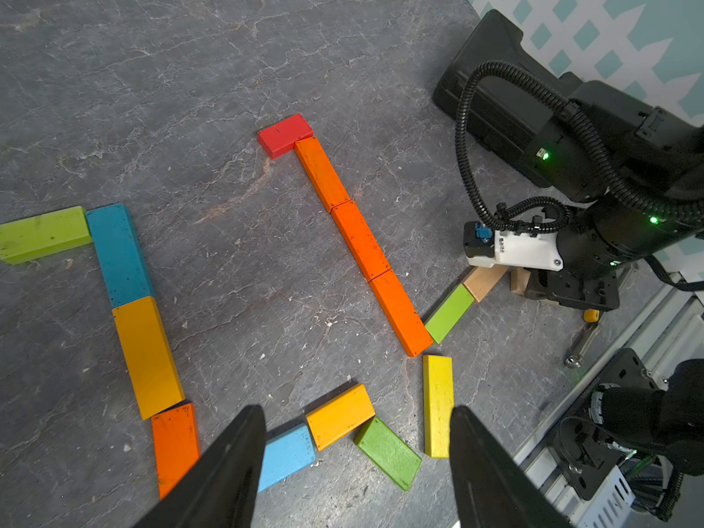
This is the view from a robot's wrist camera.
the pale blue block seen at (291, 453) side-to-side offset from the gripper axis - Left 54 millimeters.
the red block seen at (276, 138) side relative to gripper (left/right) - Left.
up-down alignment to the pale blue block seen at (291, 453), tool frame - Down 167 millimeters.
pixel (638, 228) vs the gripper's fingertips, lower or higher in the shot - Higher.
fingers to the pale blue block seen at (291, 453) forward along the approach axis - 91 millimeters.
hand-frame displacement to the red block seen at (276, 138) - Left 91 millimeters; up 47 millimeters; forward 305 millimeters.
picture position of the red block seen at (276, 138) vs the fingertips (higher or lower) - Higher.
